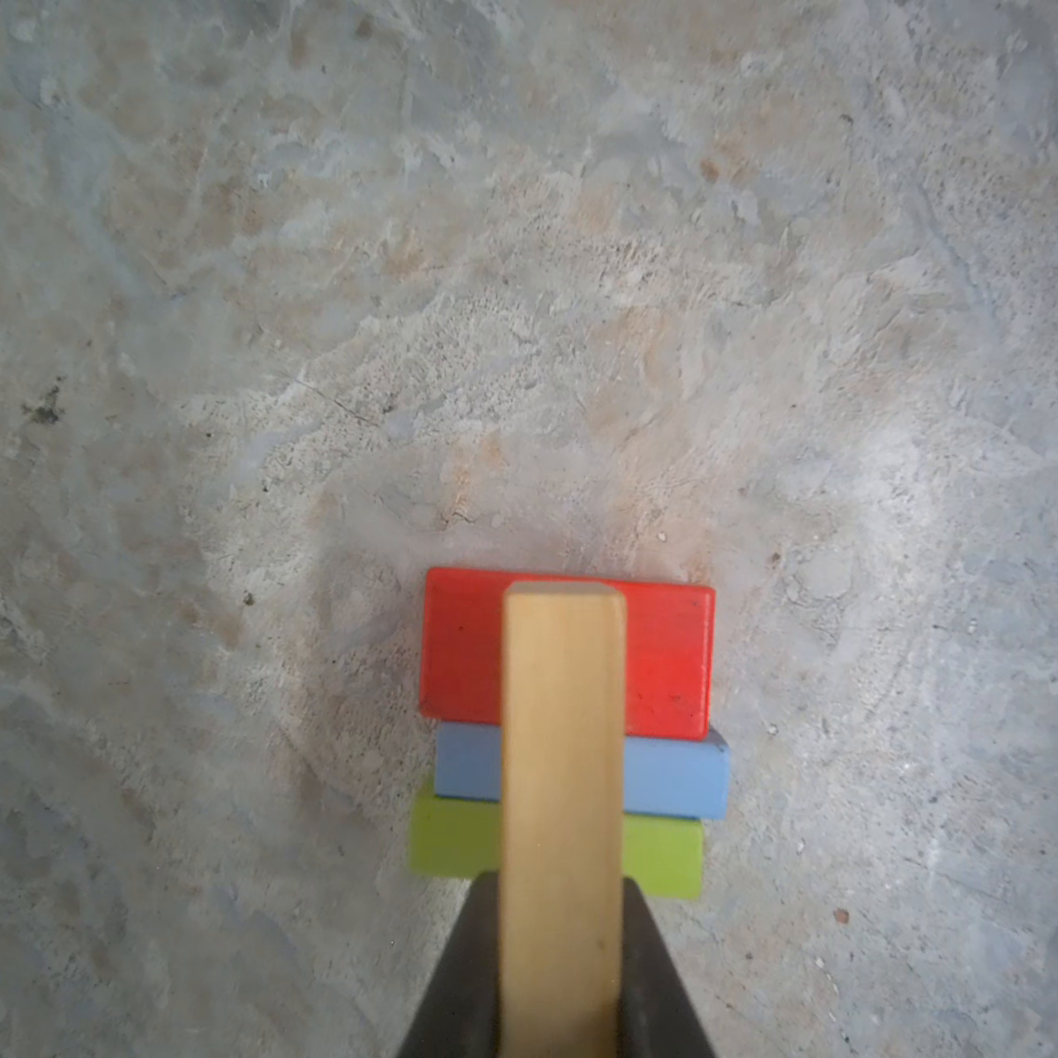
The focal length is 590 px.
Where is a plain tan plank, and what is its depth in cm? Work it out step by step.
Position in the image: (564, 622)
Edges: (502, 819), (621, 820)
Size in pixels = √((621 − 502)² + (820 − 819)²) = 119 px
Physical size ≈ 1.4 cm
Depth = focal length × physical size / size in pixels = 590 × 1.4 / 119 = 6.9 cm
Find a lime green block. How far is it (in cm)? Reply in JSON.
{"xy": [452, 828], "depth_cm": 12.3}
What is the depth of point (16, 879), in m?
0.157
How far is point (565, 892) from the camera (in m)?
0.068
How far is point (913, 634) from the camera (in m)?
0.147
